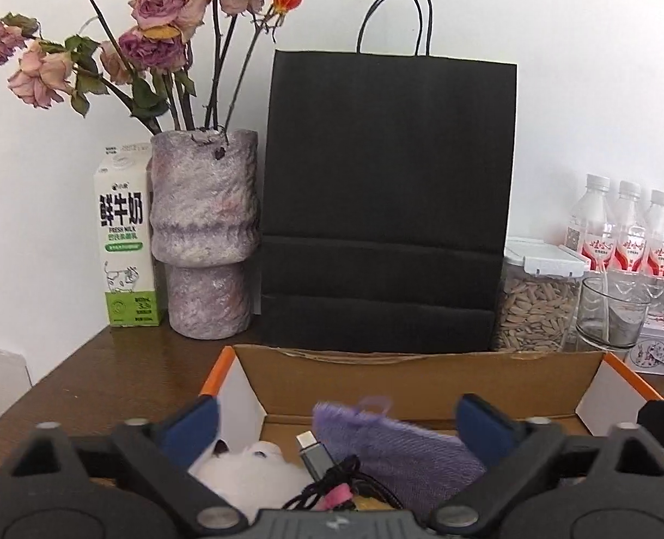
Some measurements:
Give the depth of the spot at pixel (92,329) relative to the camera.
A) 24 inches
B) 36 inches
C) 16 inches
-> A
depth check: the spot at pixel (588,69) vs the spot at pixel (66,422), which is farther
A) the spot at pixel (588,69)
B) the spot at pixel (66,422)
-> A
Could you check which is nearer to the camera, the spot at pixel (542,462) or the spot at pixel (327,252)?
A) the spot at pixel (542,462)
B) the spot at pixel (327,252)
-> A
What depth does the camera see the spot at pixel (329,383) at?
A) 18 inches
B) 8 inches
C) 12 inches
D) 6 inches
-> C
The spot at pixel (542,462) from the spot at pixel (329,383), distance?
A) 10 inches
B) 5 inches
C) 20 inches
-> A
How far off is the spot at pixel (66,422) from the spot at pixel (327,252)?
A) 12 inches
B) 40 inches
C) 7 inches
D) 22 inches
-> A
